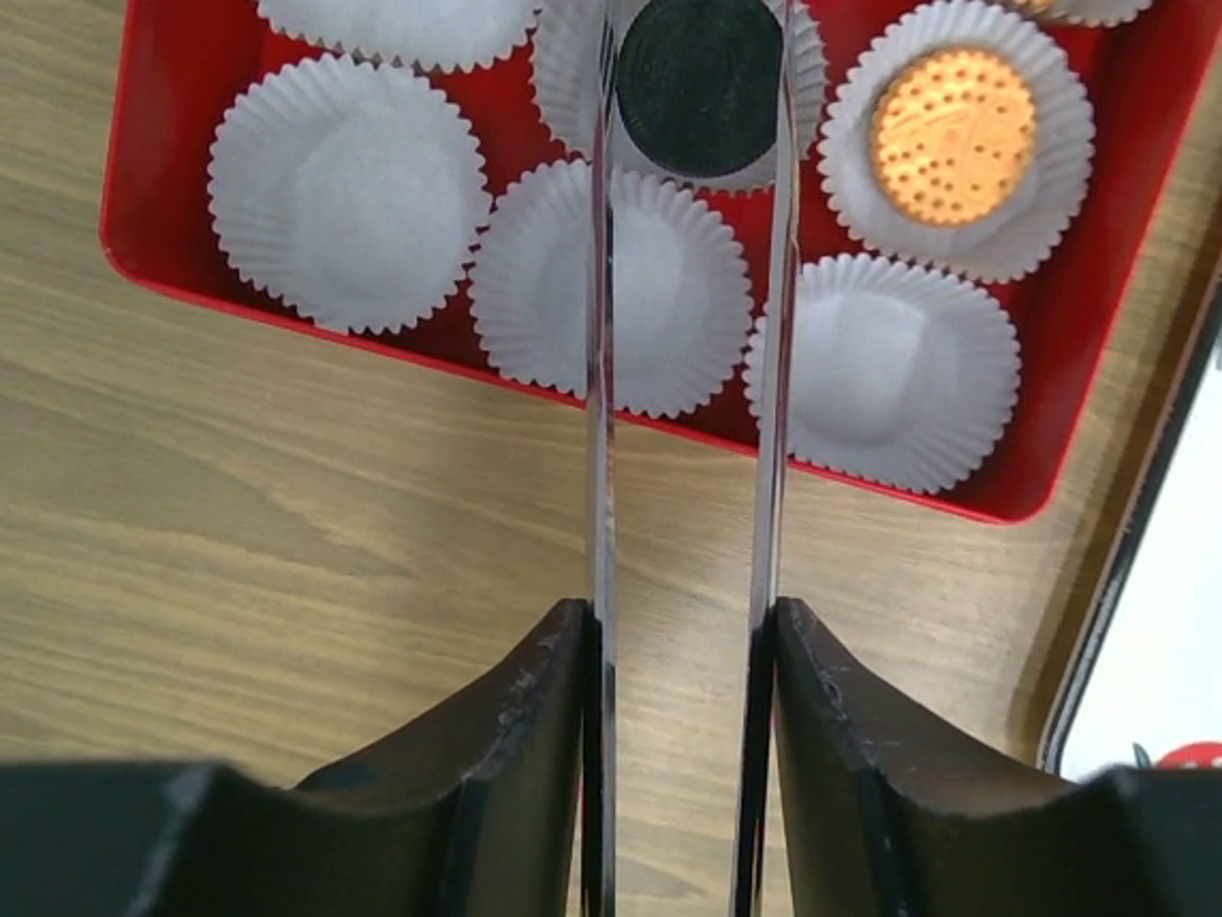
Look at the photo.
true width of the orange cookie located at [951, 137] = 4.7 cm
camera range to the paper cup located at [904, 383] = 26.5 cm
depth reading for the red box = 20.9 cm
